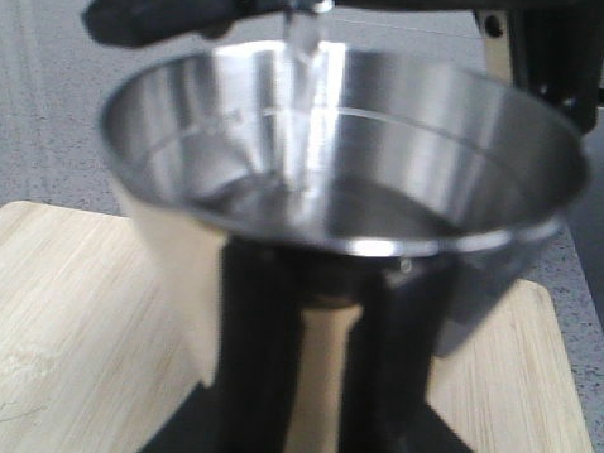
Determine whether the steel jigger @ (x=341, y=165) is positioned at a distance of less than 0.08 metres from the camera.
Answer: Nope.
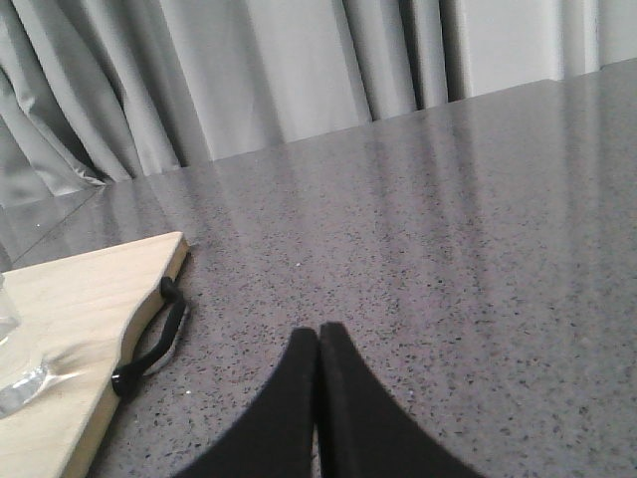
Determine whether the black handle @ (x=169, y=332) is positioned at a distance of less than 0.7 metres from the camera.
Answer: Yep.
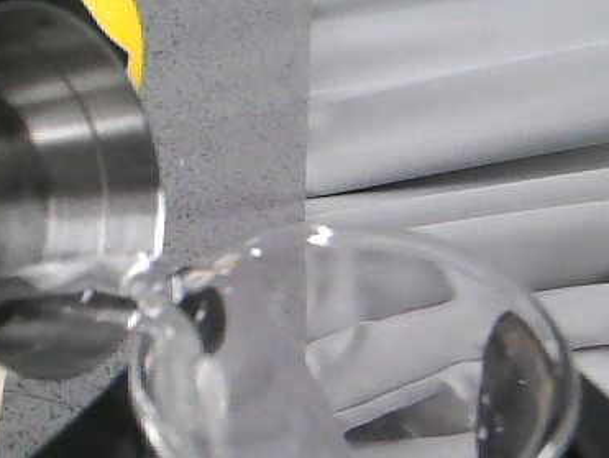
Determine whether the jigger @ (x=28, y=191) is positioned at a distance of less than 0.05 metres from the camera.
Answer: Nope.
